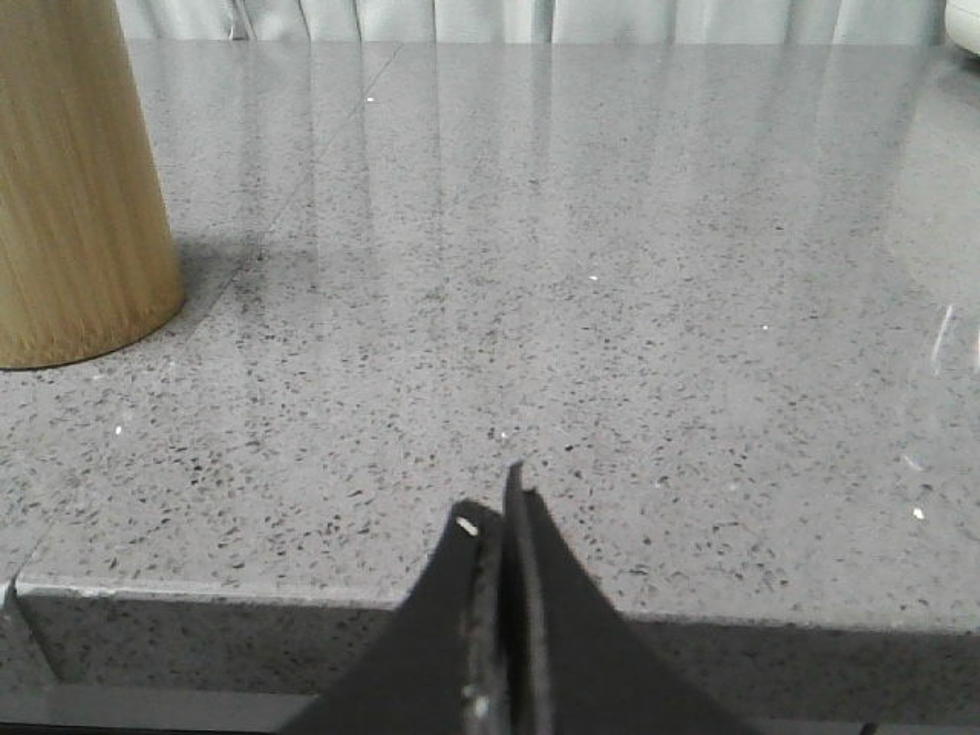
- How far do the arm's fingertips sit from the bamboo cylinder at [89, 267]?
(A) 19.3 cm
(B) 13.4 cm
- A
